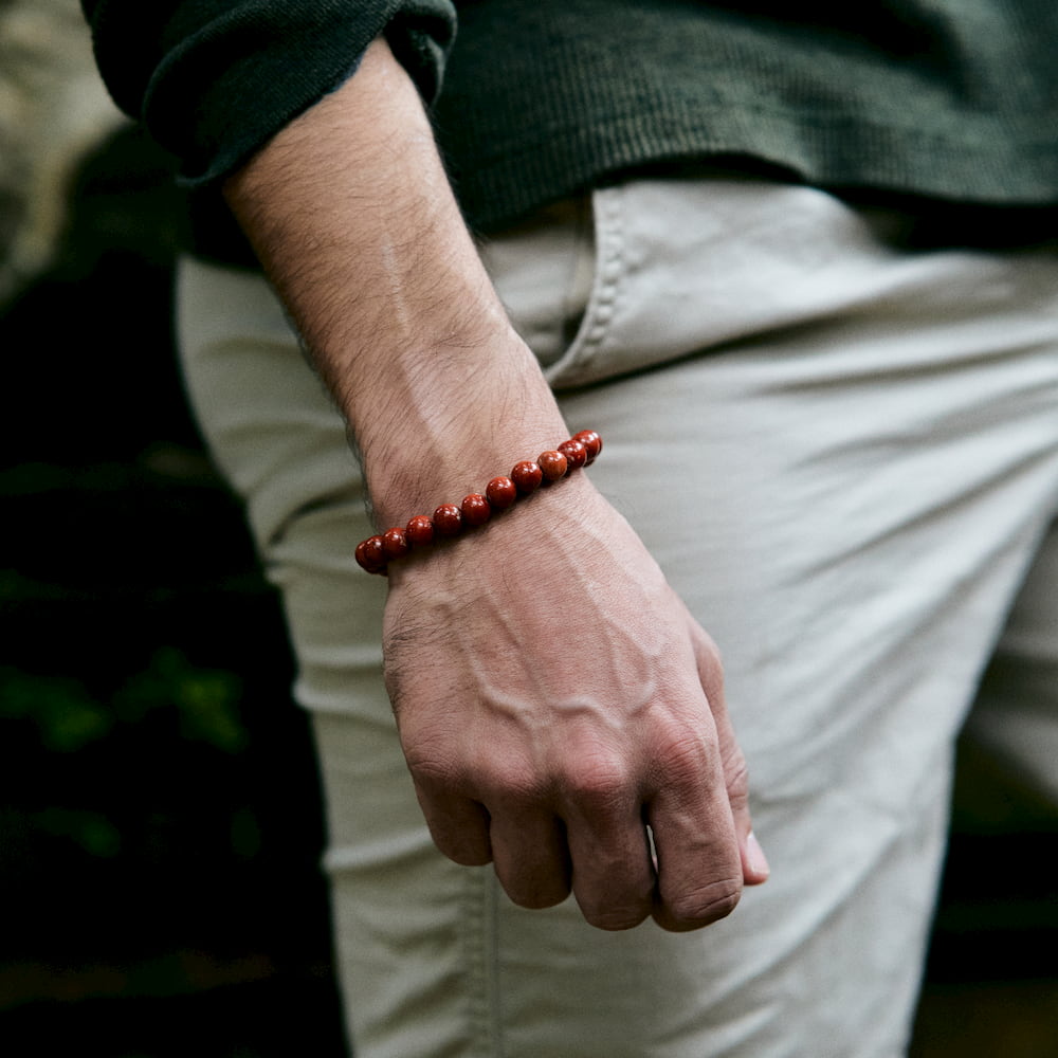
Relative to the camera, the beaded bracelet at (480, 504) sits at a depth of 378 mm.
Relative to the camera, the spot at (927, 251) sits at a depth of 508 mm.
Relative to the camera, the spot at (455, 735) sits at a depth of 373 mm.
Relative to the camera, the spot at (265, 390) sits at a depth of 499 mm.
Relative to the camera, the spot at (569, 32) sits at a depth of 451 mm.
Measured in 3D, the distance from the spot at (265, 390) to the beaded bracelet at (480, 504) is 151 mm.
